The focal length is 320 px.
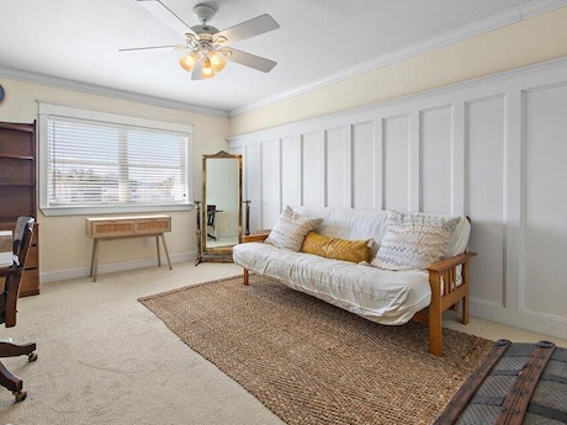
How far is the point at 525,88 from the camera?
265cm

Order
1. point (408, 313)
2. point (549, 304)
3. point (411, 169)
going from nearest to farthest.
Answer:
point (408, 313) < point (549, 304) < point (411, 169)

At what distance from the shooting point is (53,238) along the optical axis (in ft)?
12.0

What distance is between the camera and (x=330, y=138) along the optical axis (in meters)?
3.93

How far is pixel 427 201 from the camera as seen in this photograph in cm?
321

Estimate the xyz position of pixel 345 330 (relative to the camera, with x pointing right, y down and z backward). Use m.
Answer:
(0.47, 0.93, -2.63)

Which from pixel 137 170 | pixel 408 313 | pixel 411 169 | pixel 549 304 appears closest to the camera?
pixel 408 313

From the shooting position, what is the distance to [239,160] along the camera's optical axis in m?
4.81

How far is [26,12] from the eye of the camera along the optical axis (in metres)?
2.18

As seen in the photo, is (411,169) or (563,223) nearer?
(563,223)

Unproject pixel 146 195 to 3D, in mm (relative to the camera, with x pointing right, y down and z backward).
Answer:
(-2075, -265, -4506)

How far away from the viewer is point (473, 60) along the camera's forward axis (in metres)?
2.89

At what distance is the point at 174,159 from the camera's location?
188 inches

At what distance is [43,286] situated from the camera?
3.46 meters

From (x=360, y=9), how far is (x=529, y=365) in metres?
2.43

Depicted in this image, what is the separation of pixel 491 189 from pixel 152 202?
4.10 metres

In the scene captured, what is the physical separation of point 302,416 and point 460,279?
181cm

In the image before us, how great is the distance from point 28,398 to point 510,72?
13.1ft

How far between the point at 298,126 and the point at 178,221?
236 cm

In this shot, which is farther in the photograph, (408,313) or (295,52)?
(295,52)

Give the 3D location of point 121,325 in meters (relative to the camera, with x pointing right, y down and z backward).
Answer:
(-1.36, 0.94, -2.54)

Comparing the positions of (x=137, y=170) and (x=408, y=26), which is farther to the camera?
(x=137, y=170)

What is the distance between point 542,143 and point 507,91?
49 cm
